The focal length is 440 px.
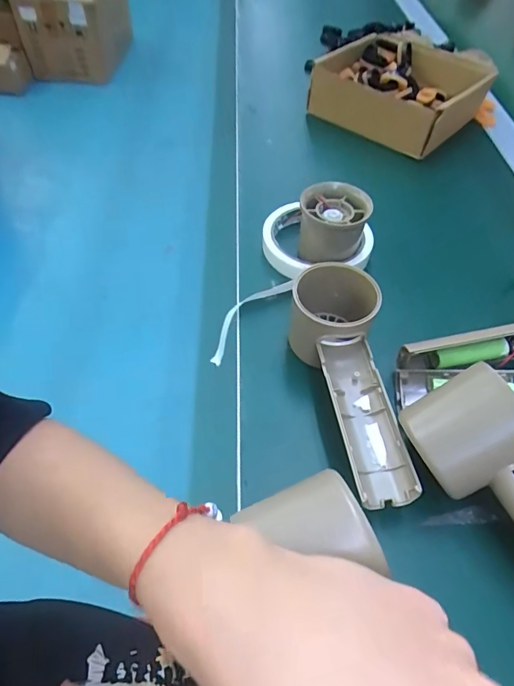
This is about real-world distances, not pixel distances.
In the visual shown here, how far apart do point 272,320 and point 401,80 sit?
399mm

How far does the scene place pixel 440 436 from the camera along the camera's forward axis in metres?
0.243

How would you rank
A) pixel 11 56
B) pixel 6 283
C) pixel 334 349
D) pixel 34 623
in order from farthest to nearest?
1. pixel 11 56
2. pixel 6 283
3. pixel 34 623
4. pixel 334 349

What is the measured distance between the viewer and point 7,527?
0.250 metres

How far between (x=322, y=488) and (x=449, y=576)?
4.14 inches

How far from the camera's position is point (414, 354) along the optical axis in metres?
0.297

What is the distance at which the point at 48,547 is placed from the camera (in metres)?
0.234

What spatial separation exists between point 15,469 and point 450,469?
231 mm

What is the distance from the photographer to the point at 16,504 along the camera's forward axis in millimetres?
241

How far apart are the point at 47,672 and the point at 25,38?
5.790 ft

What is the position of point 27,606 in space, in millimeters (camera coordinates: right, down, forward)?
(-189, 218, 366)

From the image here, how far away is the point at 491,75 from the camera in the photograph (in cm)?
49.7

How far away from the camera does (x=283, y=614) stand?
143 mm

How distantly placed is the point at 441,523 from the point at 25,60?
2022 millimetres

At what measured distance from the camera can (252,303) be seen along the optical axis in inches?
13.95

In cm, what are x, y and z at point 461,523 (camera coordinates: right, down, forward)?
(11.8, 10.4, 25.6)

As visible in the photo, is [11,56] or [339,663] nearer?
[339,663]

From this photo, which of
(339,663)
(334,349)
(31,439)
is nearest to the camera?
(339,663)

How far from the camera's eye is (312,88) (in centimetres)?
53.5

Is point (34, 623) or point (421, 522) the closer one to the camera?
point (421, 522)

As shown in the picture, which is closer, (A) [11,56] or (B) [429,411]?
(B) [429,411]

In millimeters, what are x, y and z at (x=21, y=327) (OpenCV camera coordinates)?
(-744, -48, 1397)

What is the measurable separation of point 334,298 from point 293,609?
0.221 meters
